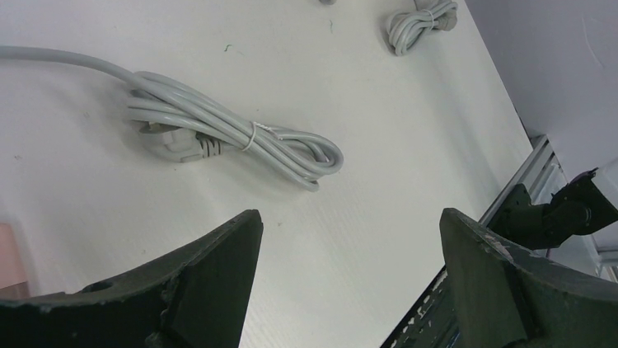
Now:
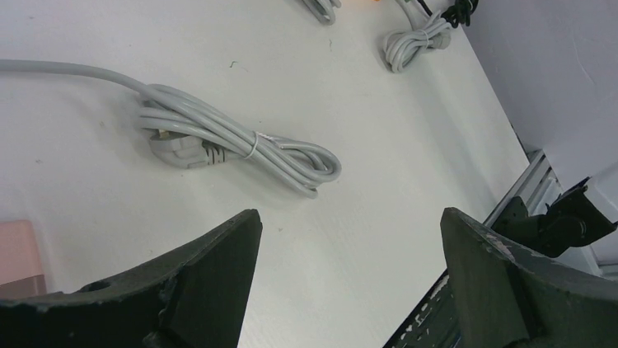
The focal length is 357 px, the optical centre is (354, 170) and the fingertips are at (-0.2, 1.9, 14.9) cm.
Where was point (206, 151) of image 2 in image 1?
[200, 143]
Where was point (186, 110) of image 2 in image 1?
[178, 100]
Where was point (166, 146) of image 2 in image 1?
[157, 139]
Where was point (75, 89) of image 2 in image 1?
[55, 77]
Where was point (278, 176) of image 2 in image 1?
[278, 168]
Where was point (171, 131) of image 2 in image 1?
[162, 123]
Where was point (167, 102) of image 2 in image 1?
[157, 92]
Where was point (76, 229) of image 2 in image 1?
[62, 230]
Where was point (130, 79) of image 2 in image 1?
[115, 67]
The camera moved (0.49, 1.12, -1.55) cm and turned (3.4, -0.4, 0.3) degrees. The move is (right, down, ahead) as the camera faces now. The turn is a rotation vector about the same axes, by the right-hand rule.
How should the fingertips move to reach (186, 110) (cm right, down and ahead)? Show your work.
Same point in image 1: (178, 100)
Lens distortion: small
Corrected for the turn = (178, 100) rotated by (-3.4, 0.4, -0.3) degrees = (182, 123)
Parallax in y = 123 - 110 = 13 px
Pixels from centre = 123 - 170 = -47 px
Depth = (focal length × move down - pixels from centre × move ahead) / parallax = (357 × 1.12 - (-47) × (-1.55)) / 13 = (399.84 - 72.85) / 13 = 326.99 / 13 = 25.2 cm
Right of the camera ≈ -12.0 cm
Down from the camera ≈ -4.3 cm
Offset = (right, down, depth) - fingertips = (-12.0, -4.3, 25.2) - (-0.2, 1.9, 14.9) = (-11.8, -6.2, 10.3) cm
Between the fingers? no
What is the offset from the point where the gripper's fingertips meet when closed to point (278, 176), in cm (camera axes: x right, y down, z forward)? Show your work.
Same point in image 1: (278, 168)
Lens distortion: small
Corrected for the turn = (278, 168) rotated by (-3.4, 0.4, -0.3) degrees = (281, 190)
Parallax in y = 190 - 176 = 14 px
Pixels from centre = 190 - 170 = 20 px
Depth = (focal length × move down - pixels from centre × move ahead) / parallax = (357 × 1.12 - 20 × (-1.55)) / 14 = (399.84 - (-31)) / 14 = 430.84 / 14 = 30.8 cm
Right of the camera = (x - centre x) × depth / focal length = (278 - 354) × 30.8 / 357 = -6.6 cm
Down from the camera = (y - centre y) × depth / focal length = (176 - 170) × 30.8 / 357 = 0.5 cm
Offset = (right, down, depth) - fingertips = (-6.6, 0.5, 30.8) - (-0.2, 1.9, 14.9) = (-6.4, -1.4, 15.9) cm
Between the fingers? no
